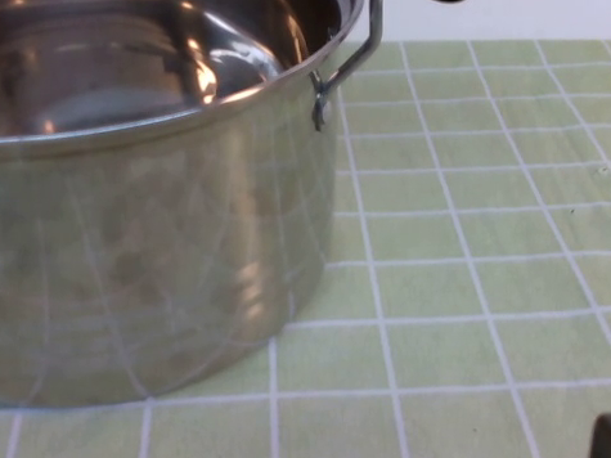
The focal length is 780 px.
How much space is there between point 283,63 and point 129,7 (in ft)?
0.294

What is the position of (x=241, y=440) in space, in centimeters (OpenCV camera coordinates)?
(-2.4, 8.0, 29.2)

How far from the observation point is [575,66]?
0.515 meters

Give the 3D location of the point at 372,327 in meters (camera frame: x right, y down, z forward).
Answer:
(0.029, 0.043, 0.337)

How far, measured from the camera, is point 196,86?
1.379 ft

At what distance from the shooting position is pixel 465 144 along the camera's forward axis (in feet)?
1.458

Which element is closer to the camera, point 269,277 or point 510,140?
point 269,277

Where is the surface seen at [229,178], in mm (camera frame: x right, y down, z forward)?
(-25, -17, 259)

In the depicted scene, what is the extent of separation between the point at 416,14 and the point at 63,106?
0.796ft

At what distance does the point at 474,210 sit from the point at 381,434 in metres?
0.149

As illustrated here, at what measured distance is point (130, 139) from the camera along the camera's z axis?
224 mm

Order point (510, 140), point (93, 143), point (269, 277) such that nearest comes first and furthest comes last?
point (93, 143) < point (269, 277) < point (510, 140)

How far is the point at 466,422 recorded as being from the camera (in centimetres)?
30.1

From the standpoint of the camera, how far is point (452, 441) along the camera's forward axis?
0.965ft

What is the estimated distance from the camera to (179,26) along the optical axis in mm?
410

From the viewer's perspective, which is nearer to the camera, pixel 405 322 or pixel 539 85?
pixel 405 322

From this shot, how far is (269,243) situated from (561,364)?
0.135 m

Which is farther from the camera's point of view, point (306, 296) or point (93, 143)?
point (306, 296)

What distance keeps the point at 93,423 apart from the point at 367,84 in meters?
0.281

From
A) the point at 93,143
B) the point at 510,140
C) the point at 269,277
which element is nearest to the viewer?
the point at 93,143

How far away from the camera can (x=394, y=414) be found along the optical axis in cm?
30.2

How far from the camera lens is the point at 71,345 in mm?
276

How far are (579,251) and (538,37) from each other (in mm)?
219
